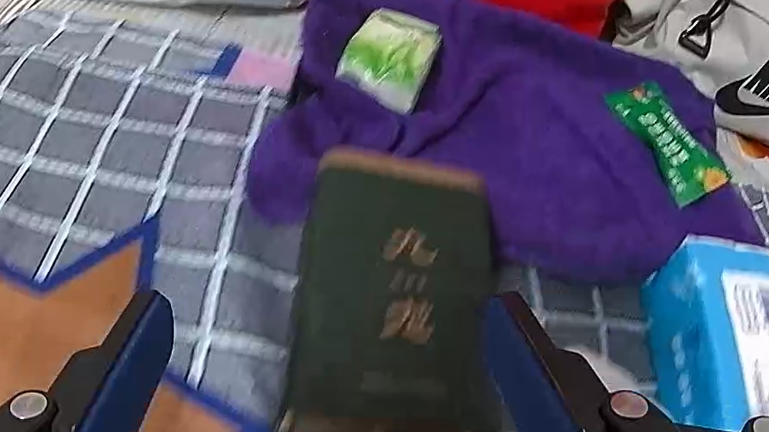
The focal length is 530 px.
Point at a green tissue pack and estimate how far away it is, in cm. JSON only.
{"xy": [391, 57], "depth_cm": 33.0}
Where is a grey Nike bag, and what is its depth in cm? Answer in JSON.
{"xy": [750, 47], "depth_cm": 36.3}
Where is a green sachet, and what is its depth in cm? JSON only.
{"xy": [668, 143], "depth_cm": 36.1}
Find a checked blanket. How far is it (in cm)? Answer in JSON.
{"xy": [37, 150], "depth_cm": 27.6}
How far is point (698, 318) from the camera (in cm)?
21.9
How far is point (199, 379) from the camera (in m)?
0.214
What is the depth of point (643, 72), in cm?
40.4
